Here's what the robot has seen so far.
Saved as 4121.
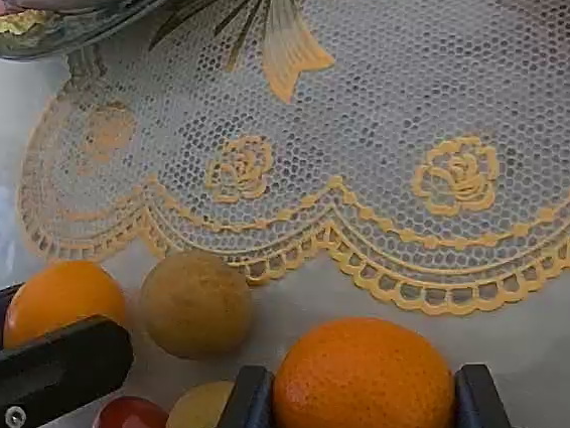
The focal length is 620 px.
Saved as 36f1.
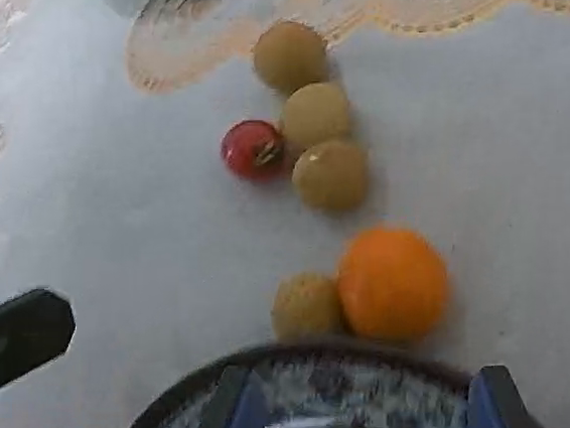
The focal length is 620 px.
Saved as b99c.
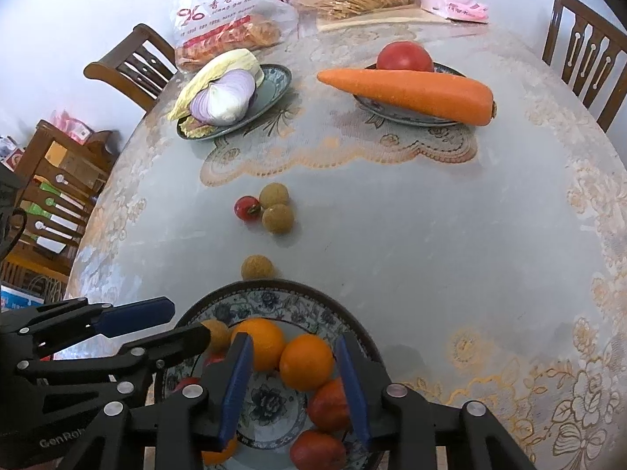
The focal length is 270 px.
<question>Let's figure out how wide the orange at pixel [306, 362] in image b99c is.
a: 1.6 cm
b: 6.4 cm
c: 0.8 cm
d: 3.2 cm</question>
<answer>d</answer>
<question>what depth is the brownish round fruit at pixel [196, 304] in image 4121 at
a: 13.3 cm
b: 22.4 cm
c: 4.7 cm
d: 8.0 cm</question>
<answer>a</answer>
